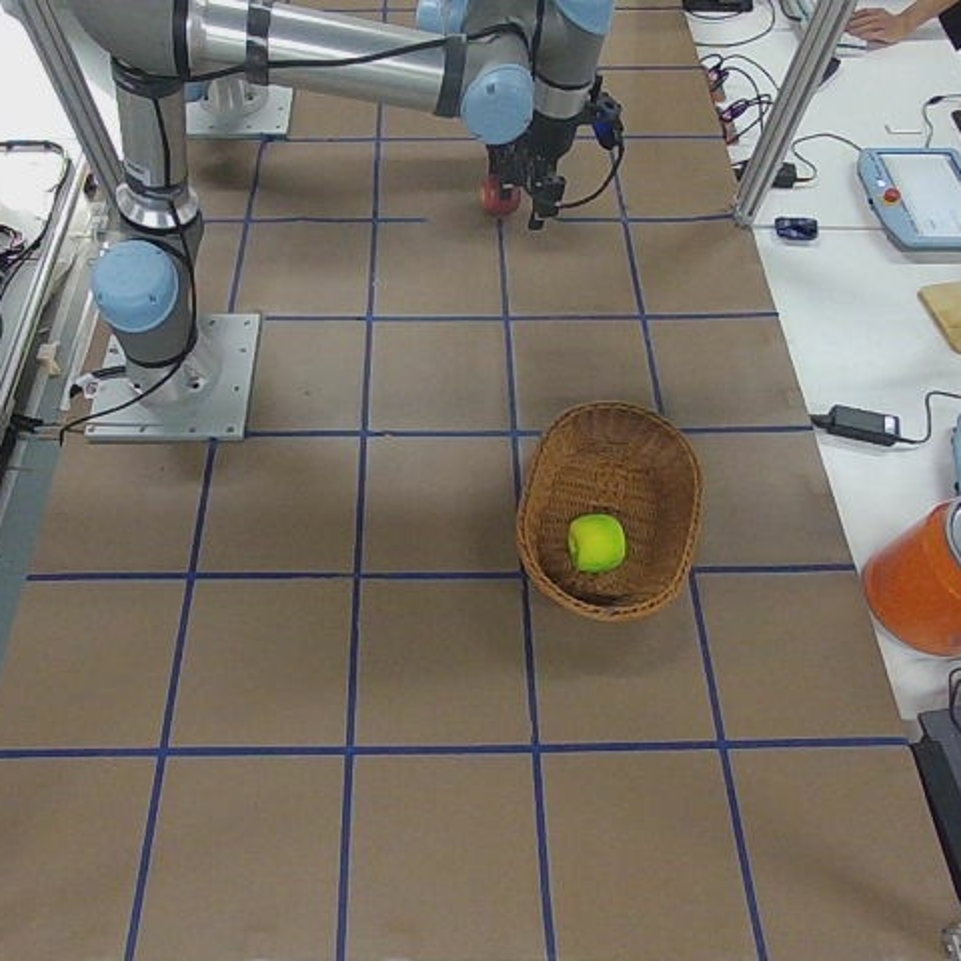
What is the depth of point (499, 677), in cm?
99.2
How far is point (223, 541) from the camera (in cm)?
109.1
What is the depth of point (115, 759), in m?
0.944
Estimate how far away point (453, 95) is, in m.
0.767
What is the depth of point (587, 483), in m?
1.115
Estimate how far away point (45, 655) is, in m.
1.006
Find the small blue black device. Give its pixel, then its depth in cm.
(785, 227), 149.6 cm
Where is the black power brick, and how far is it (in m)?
(851, 423), 1.252 m
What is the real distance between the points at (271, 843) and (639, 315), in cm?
100.6
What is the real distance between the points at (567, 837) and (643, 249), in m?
1.020
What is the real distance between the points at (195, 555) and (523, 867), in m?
0.613
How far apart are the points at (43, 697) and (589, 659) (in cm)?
73.6
